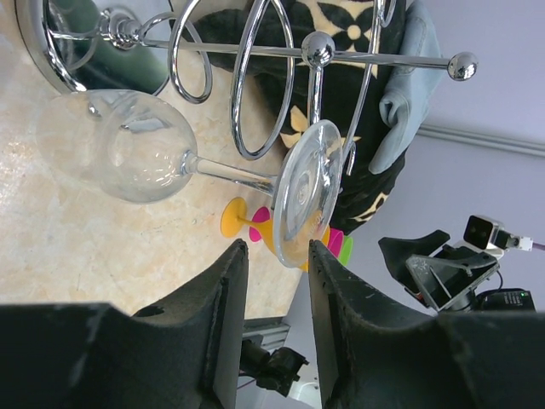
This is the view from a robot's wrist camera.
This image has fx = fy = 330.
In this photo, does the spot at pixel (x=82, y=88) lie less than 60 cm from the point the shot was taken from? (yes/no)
Yes
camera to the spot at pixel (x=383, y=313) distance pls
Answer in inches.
2.8 in
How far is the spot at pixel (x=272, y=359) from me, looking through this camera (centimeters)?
71.2 cm
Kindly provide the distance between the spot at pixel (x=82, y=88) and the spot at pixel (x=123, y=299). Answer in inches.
10.3 in
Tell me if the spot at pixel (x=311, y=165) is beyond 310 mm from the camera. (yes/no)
No
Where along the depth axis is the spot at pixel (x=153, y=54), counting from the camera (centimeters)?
33.7 cm
